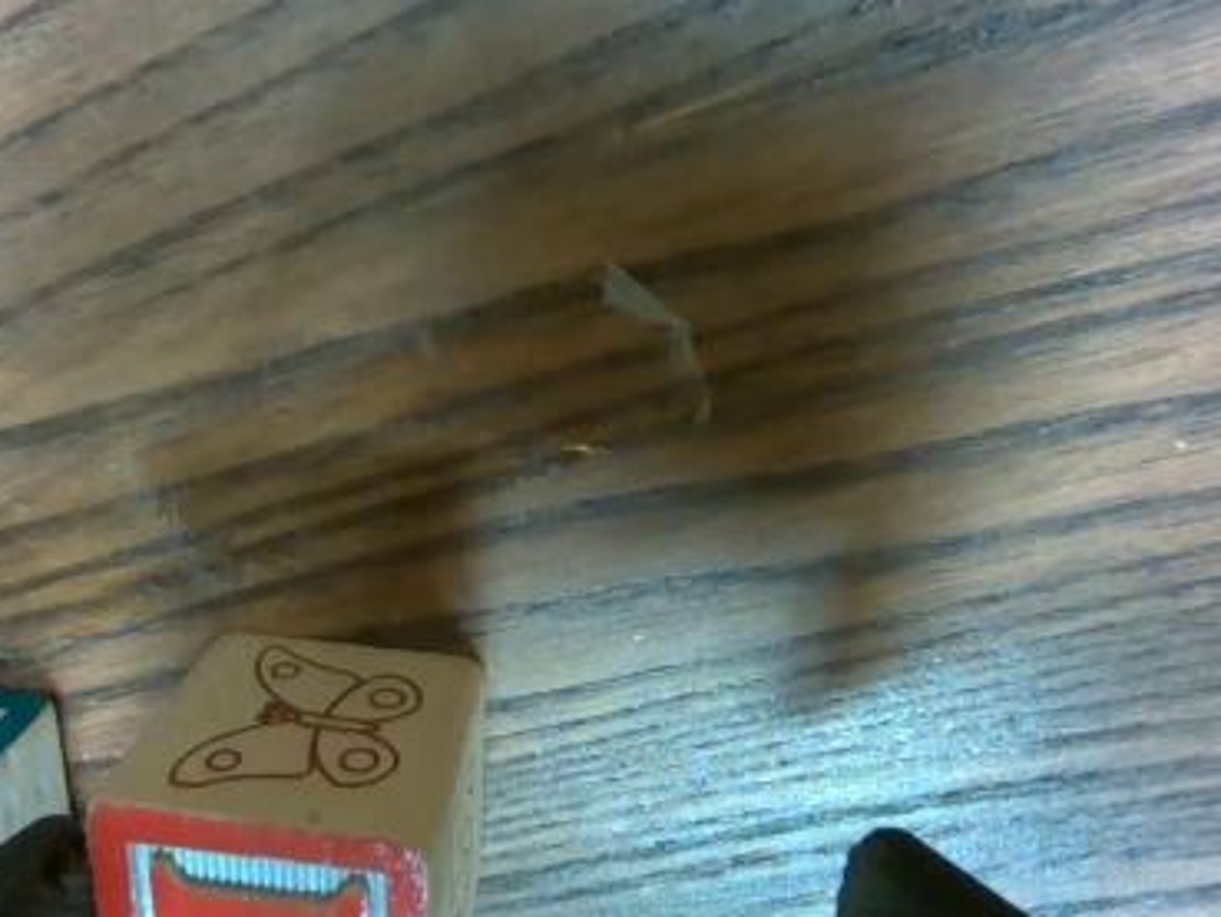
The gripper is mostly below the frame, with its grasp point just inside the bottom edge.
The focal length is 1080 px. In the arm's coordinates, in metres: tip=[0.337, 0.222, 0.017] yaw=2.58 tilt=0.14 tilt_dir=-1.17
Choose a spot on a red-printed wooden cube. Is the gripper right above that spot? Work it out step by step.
Red-printed wooden cube: pixel (266, 905)
Spot straight below the gripper: (501, 843)
Error right in the image ≈ -0.018 m
Error up in the image ≈ 0.004 m
Image right, in the arm's axes = (cos(yaw), sin(yaw)) = (cos(2.58), sin(2.58)) = (-0.846, 0.533)
Image up, in the arm's axes = (-sin(yaw), cos(yaw)) = (-0.533, -0.846)
Move = error right * image right + error up * image up = -0.018 * (-0.846, 0.533) + 0.004 * (-0.533, -0.846) = (0.013, -0.013) m
Target = tip + move = (0.337, 0.222) + (0.013, -0.013) = (0.350, 0.209) m
Length of the move = sqrt(0.013^2 + (-0.013)^2) = 0.018 m
Lined up (within 0.02 m)? 0.018 < 0.02, so yes
